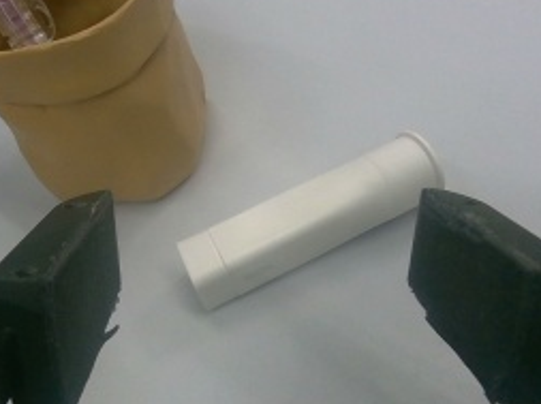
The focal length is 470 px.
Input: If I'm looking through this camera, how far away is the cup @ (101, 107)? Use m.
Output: 0.146 m.
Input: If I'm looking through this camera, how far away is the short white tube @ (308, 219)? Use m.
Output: 0.148 m.
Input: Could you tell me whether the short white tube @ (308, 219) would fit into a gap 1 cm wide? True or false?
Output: False.
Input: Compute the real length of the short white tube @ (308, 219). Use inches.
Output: 3.5 in.
